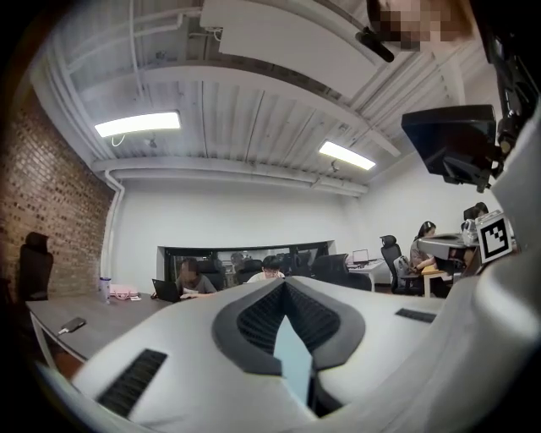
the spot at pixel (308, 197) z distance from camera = 277.8 cm.
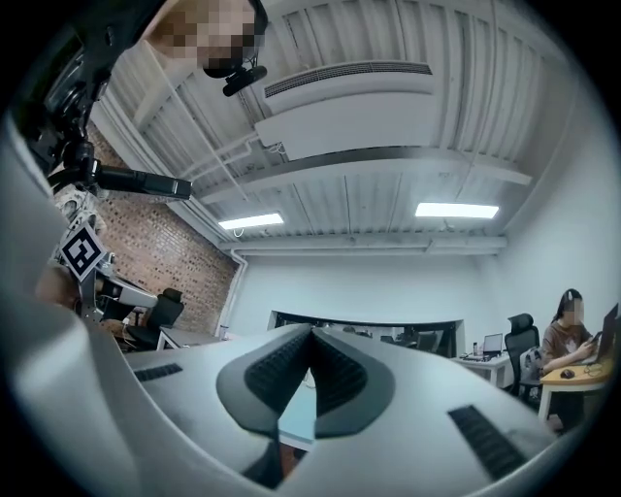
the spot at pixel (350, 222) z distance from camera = 241.6 cm.
